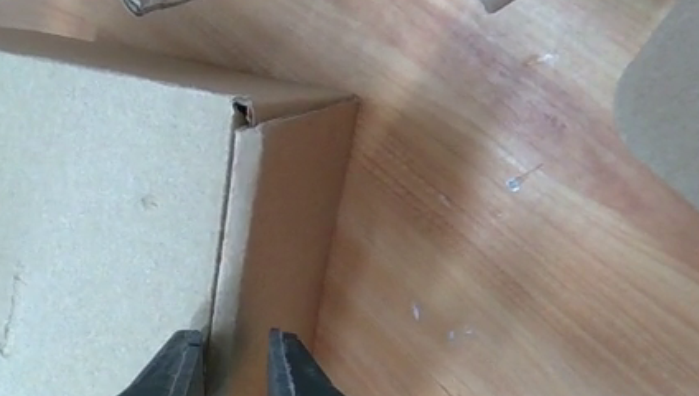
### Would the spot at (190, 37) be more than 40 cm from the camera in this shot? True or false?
false

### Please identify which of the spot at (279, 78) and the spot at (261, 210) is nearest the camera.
the spot at (261, 210)

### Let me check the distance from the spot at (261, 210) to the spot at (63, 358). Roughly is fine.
6 cm

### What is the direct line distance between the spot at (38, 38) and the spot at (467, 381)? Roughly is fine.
15 cm

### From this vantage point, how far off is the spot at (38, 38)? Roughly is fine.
20 cm

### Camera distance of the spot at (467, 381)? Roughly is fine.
18 cm

